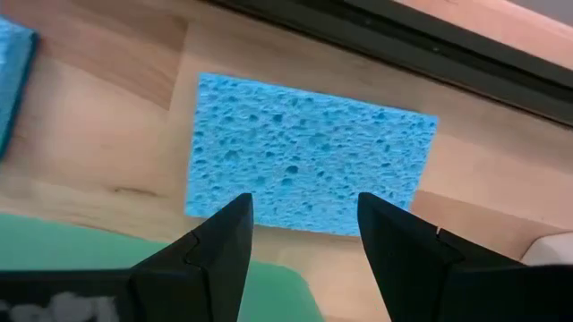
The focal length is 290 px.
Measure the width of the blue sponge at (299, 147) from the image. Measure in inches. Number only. 2.4
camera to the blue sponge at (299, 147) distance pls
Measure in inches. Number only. 4.9
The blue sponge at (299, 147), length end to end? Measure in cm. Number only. 10.1
